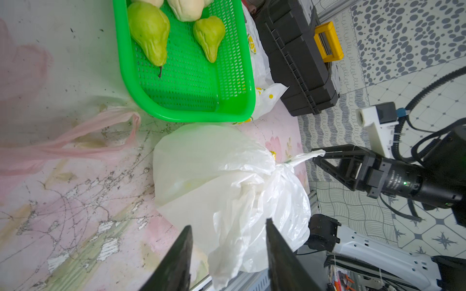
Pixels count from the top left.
> Say whether the arm needs to shift left or right to align with the green basket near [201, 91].
left
> Tell me how to nudge the arm so it's aiming right at the green pear near [209, 27]. Round it.
left by 0.04 m, then up by 0.13 m
> From the camera's perspective on the wrist, up or down to point at the green basket?
up
> What distance is the green basket from the camera at? Round it.
about 0.39 m
